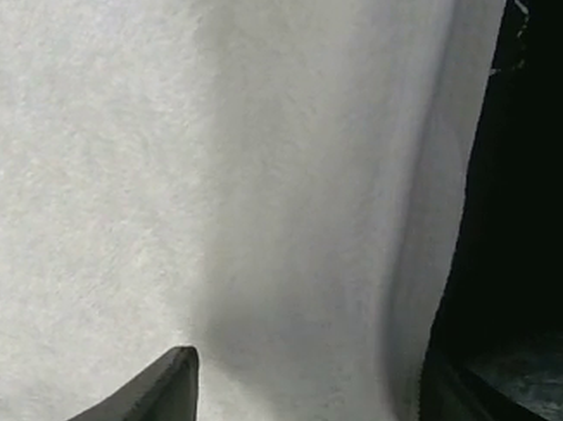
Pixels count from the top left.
Query: In the direction the gripper is pointing, how far off is the white towel at [102, 114]? I need it in metres.
Result: about 0.040 m
Query: Could you work out how far sideways the hand needs to shift to line up with the white towel at [102, 114]? I need it in metres.
Result: 0.044 m left
